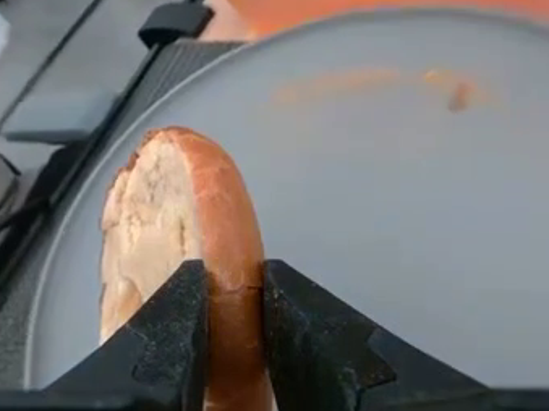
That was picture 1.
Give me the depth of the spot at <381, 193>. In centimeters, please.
Depth: 22.7 centimetres.
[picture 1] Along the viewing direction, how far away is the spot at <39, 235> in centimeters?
30.3 centimetres or so.
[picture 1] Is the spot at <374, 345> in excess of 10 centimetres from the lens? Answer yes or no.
No.
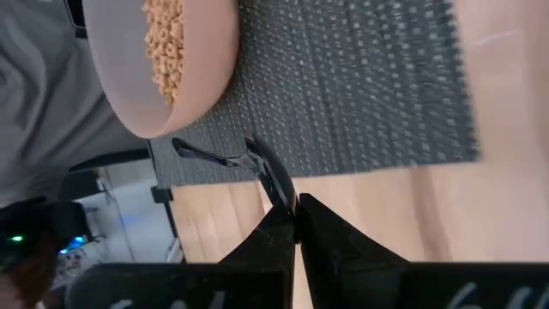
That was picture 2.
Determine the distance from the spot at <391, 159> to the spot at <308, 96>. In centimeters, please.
They're about 6.8 centimetres apart.
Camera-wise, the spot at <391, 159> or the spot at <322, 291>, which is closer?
the spot at <322, 291>
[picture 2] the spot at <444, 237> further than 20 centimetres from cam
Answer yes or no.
No.
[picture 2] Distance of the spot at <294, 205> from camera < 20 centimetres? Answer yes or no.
Yes.
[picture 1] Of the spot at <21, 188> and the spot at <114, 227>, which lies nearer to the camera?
Closer: the spot at <114, 227>
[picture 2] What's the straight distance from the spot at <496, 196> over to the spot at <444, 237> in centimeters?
It comes to 3.5 centimetres.
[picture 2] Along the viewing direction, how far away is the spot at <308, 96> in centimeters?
It's about 18.9 centimetres away.
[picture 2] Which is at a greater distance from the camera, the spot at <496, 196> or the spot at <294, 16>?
The spot at <294, 16>, I'd say.
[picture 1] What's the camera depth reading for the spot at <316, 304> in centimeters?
8.4 centimetres or so.
